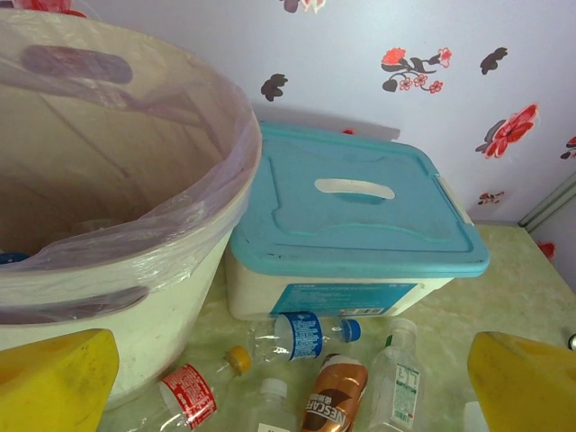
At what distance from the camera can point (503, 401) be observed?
0.080 meters

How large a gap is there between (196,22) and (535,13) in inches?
18.08

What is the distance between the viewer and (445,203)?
1.620ft

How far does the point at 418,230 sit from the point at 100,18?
0.439 m

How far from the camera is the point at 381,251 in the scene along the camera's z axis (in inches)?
15.41

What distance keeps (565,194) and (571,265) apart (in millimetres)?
164

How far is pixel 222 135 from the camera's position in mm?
270

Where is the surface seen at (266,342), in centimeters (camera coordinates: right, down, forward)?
(-2.5, 15.2, 42.4)

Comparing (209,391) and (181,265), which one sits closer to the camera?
(181,265)

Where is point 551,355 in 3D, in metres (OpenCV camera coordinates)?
(0.056, 0.030, 0.075)

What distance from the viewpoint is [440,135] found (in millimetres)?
619

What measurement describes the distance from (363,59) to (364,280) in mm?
299

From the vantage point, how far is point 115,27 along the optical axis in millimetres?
309

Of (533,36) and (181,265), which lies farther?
(533,36)

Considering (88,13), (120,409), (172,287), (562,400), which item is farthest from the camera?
(88,13)

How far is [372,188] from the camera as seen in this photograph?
46.4 cm

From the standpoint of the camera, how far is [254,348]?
423 millimetres

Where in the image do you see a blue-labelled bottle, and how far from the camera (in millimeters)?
[306, 335], 436 millimeters
